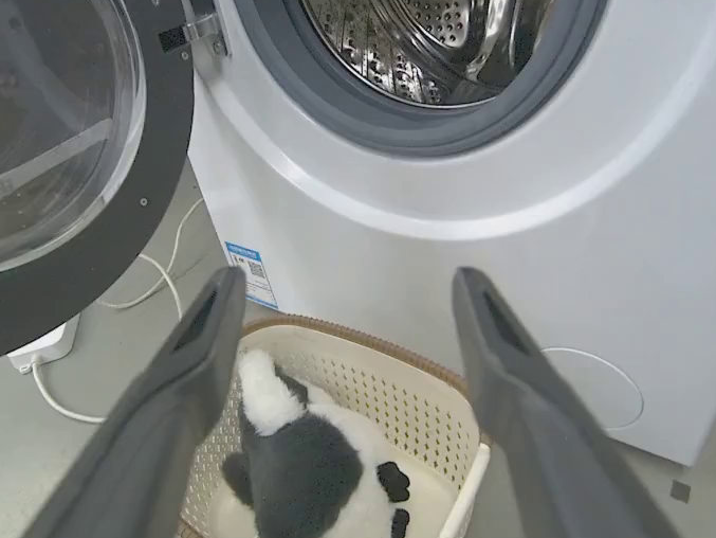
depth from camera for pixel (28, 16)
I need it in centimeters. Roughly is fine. 40
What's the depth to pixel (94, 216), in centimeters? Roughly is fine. 49
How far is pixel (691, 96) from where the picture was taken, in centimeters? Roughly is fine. 32
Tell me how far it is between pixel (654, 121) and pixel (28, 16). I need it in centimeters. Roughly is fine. 48
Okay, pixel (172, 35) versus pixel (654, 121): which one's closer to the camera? pixel (654, 121)
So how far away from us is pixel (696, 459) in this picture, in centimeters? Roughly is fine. 52
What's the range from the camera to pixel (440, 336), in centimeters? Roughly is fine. 60
